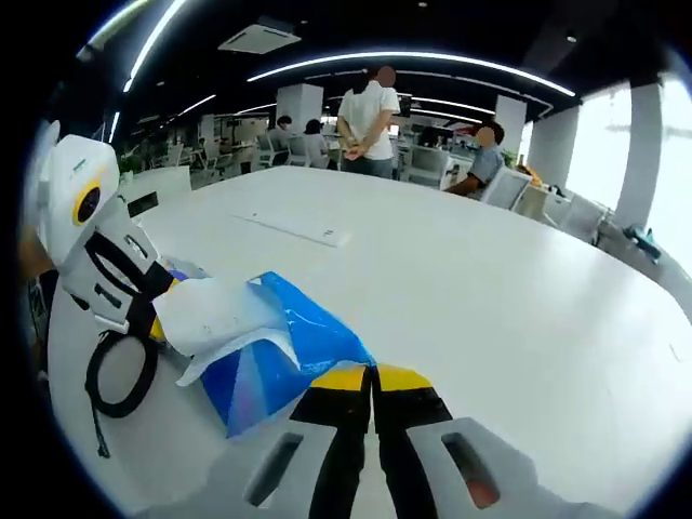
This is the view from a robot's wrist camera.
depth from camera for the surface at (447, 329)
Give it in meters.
around 0.24 meters
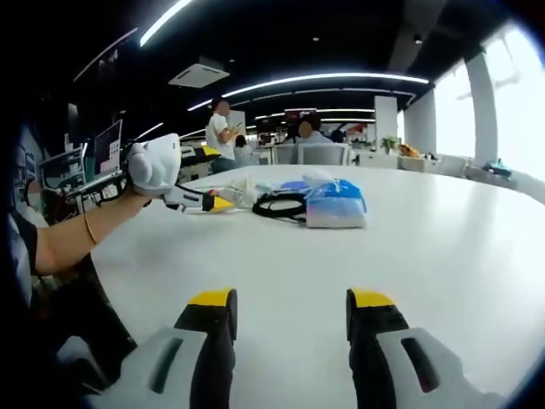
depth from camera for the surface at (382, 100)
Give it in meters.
around 4.16 meters
